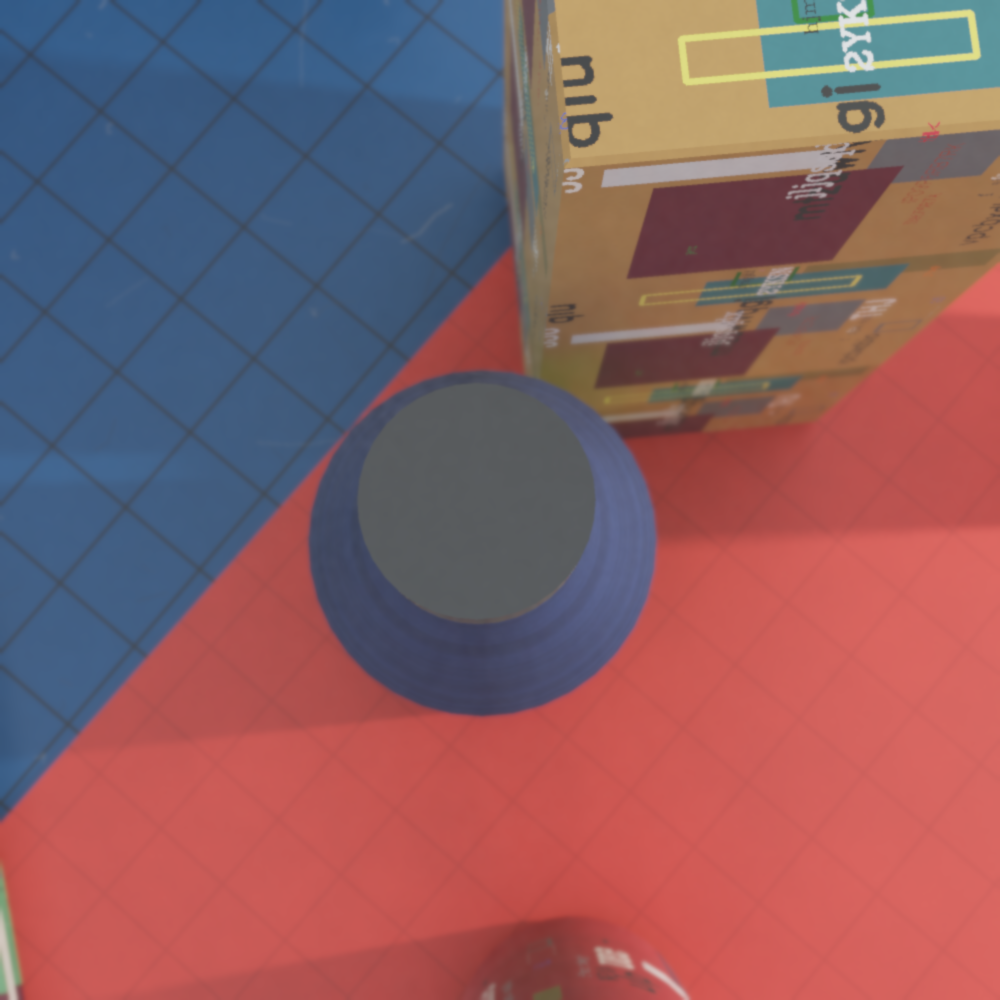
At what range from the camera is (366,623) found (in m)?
0.212

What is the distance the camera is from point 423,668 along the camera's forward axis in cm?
21.1

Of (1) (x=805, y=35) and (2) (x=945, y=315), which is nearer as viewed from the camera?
(1) (x=805, y=35)

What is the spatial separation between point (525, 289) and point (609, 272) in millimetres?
93

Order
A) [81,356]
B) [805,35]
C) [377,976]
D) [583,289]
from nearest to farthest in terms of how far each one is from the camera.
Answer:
[805,35]
[583,289]
[377,976]
[81,356]

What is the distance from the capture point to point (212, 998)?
1.060ft

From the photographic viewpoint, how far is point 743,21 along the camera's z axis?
159mm

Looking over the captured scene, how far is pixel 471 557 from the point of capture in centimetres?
17.7

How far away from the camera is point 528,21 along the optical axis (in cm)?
19.8

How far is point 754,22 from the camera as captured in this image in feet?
0.523

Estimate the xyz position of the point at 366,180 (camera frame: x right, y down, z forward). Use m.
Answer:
(-0.033, -0.079, 0.351)

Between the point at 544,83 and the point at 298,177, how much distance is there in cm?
18.4

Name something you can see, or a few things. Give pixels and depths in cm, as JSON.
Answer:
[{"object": "bottle", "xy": [482, 543], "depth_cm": 17.7}]

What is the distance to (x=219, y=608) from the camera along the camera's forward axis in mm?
335

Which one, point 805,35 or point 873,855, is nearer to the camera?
point 805,35

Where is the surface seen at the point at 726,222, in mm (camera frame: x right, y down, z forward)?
(29, -36, 182)

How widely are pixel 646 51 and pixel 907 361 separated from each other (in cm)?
20.2

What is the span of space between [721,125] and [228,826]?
22.5cm
